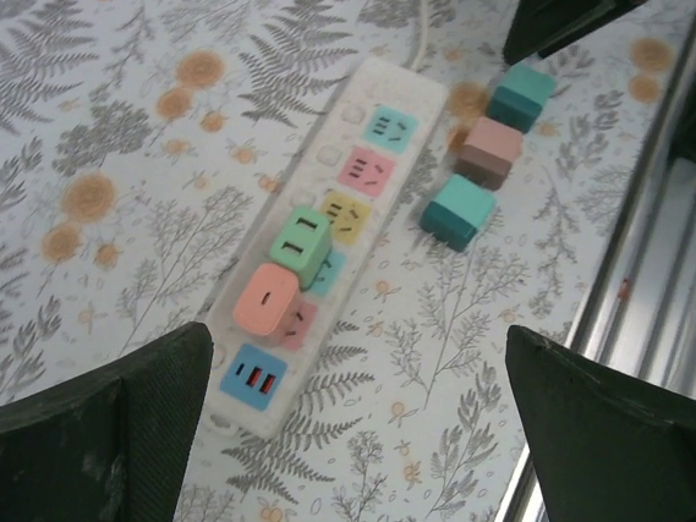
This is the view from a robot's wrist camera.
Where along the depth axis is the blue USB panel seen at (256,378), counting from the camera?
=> roughly 0.308 m
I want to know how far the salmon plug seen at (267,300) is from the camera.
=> roughly 0.283 m
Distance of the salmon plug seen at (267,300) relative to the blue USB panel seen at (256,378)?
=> roughly 0.060 m
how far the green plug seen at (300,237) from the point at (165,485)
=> roughly 0.191 m
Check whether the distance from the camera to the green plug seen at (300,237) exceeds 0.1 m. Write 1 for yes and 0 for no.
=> 1
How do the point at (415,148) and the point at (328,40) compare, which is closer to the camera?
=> the point at (415,148)
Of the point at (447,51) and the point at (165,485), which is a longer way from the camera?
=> the point at (447,51)
